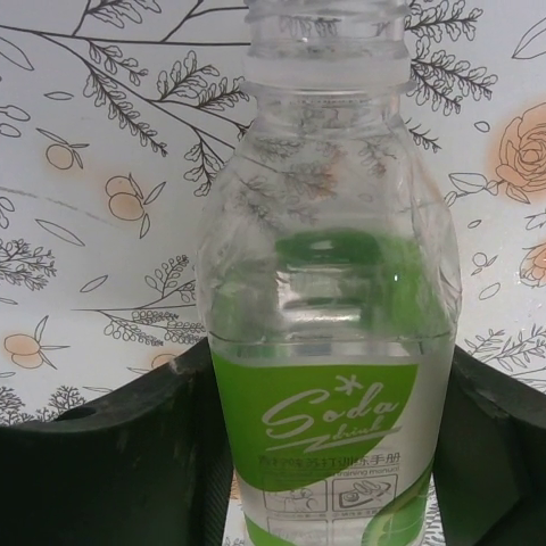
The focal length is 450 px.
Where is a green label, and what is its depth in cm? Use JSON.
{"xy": [302, 421], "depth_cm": 9.0}
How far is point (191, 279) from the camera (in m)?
0.14
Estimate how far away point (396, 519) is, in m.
0.11
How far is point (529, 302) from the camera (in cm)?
15.7
